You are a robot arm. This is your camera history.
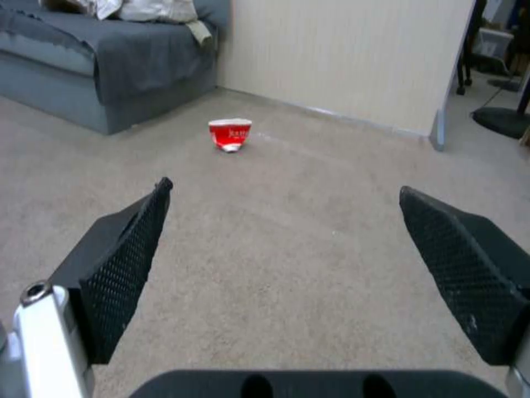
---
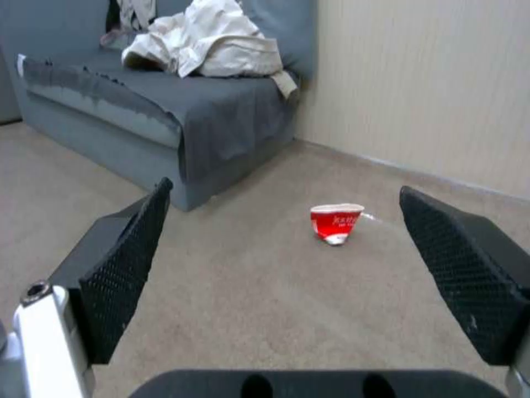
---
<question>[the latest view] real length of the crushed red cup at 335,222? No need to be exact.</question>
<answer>Best guess, 5 inches.</answer>
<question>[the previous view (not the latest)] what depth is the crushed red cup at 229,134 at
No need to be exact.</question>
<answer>Looks like 39 inches.</answer>
